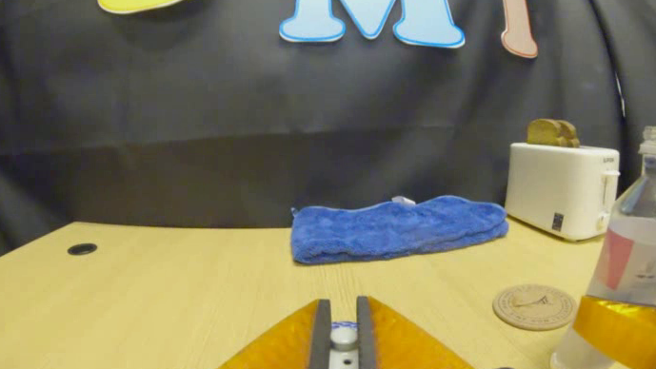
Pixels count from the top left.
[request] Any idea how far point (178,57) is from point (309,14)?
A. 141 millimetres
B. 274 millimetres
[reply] B
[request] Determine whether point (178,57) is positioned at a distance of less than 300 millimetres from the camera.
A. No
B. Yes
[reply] A
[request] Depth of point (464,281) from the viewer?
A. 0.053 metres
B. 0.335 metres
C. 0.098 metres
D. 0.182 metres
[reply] B
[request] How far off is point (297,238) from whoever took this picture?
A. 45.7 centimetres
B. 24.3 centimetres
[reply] A
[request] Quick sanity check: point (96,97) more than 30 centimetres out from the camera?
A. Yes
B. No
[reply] A
